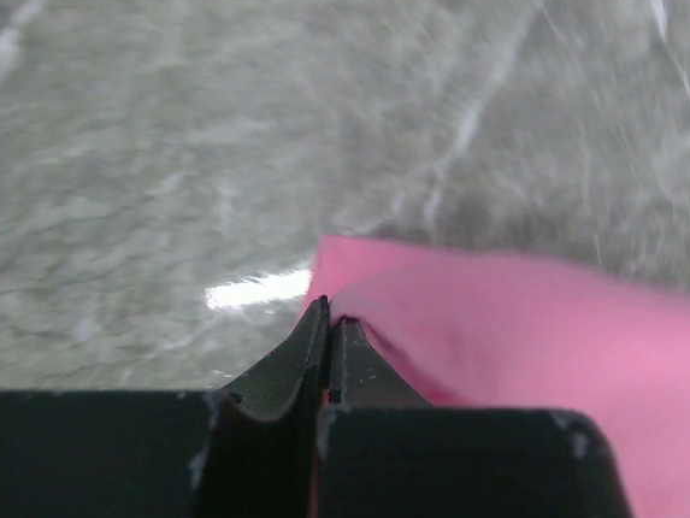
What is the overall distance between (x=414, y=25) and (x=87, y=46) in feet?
0.512

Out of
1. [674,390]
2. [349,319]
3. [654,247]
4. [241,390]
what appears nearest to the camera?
[241,390]

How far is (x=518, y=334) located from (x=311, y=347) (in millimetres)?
125

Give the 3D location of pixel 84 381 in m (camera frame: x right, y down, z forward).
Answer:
(-0.121, 0.057, 0.221)

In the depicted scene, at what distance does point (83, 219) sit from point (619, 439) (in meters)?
0.256

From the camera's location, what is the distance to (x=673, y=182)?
0.701 feet

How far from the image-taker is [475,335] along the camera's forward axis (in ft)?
0.662

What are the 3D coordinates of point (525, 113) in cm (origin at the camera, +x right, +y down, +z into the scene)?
(8.4, -6.8, 21.7)

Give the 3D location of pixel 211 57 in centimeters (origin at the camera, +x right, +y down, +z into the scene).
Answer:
(-6.3, -9.5, 22.2)

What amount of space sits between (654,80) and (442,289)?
14.1 cm

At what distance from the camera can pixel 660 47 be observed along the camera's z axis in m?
0.215

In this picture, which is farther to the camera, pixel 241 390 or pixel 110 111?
pixel 110 111

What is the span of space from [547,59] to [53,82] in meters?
0.234

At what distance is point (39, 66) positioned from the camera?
0.225 metres

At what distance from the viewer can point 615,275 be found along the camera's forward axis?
0.214 metres

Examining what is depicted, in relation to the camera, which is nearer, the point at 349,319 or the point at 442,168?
the point at 349,319

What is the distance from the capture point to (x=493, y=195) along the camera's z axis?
0.216 m

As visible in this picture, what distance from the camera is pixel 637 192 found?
214 mm

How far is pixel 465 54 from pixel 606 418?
172mm

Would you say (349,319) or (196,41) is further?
(196,41)

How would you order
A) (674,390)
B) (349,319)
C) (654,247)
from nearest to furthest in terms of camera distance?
(349,319) < (674,390) < (654,247)

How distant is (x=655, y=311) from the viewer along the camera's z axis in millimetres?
188

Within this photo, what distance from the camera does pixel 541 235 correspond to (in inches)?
8.47
